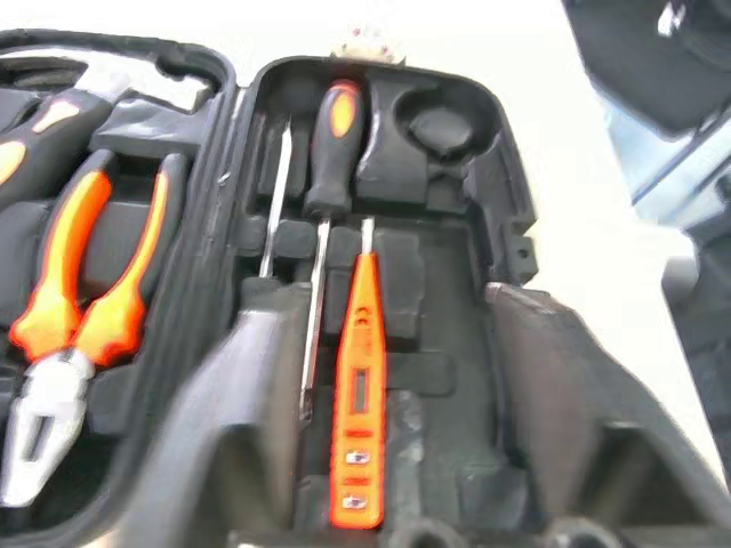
3D dist the black-and-orange screwdriver at 331,148 to the spot at 457,507	0.17 m.
viewer distance to the black-and-orange screwdriver at 331,148	0.22 m.
depth reading for the spot at 457,507	0.16 m.
the spot at 680,58 range from camera	1.02 m.
farther target (the spot at 139,174, the spot at 371,81)	The spot at 371,81.
Euclidean distance the spot at 371,81 to the spot at 187,144	0.11 m.
depth of the spot at 40,81	0.24 m.
